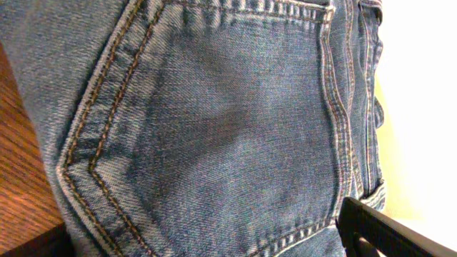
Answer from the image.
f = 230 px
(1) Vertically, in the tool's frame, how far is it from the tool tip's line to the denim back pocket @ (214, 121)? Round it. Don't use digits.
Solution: up three centimetres
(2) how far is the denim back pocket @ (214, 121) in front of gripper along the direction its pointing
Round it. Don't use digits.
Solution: two centimetres
